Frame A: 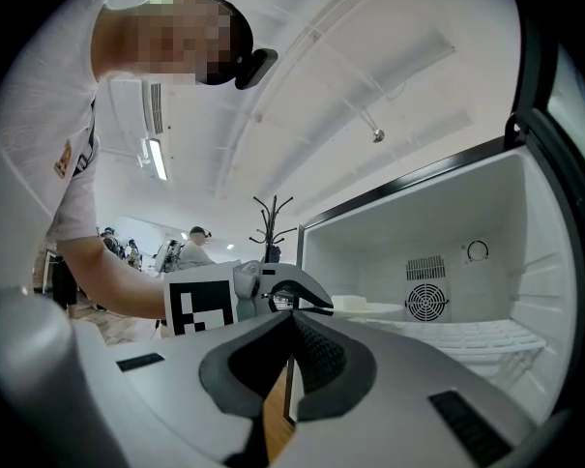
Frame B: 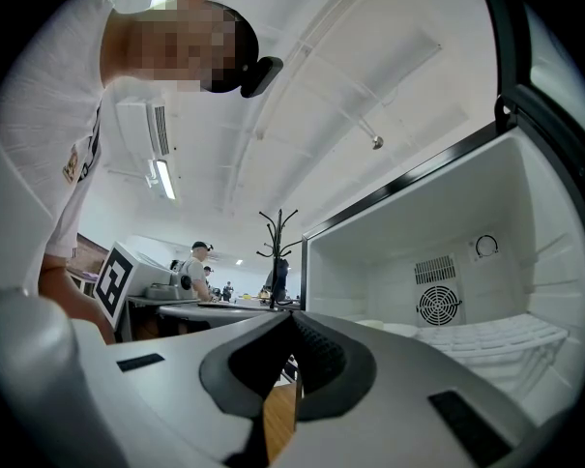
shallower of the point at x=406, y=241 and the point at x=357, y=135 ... the point at x=406, y=241
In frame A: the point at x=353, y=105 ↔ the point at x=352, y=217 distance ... 293 centimetres
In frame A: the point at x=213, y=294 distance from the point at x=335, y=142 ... 385 centimetres
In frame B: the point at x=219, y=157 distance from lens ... 315 centimetres
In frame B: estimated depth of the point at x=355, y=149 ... 305 centimetres
